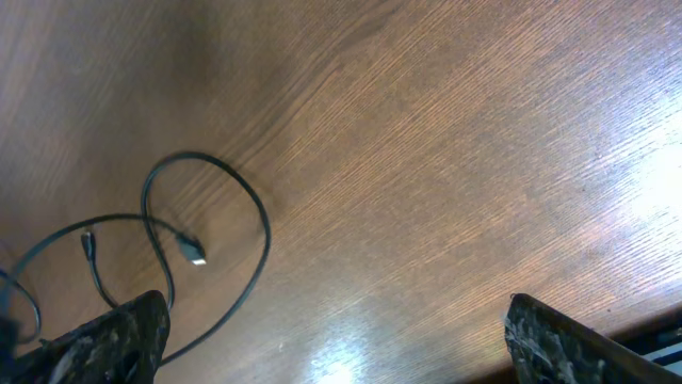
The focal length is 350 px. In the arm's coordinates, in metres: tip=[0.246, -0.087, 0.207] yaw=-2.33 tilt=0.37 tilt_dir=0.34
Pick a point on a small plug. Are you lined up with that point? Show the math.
Small plug: at (193, 252)
Going straight down, the gripper lands at: (422, 168)
Offset right in the picture: about -0.259 m
Offset up in the picture: about -0.121 m
Picture right, in the arm's axes = (cos(yaw), sin(yaw)) = (cos(-2.33), sin(-2.33)) = (-0.688, -0.725)
Picture up, in the arm's axes = (-sin(yaw), cos(yaw)) = (0.725, -0.688)
Move = offset right * picture right + offset up * picture up = -0.259 * (-0.688, -0.725) + (-0.121) * (0.725, -0.688) = (0.090, 0.271) m
Goal = tip + move = (0.246, -0.087) + (0.090, 0.271) = (0.336, 0.184) m
Distance to move = sqrt(0.090^2 + 0.271^2) = 0.286 m
Lined up (within 0.02 m)? 0.286 >= 0.02, so no
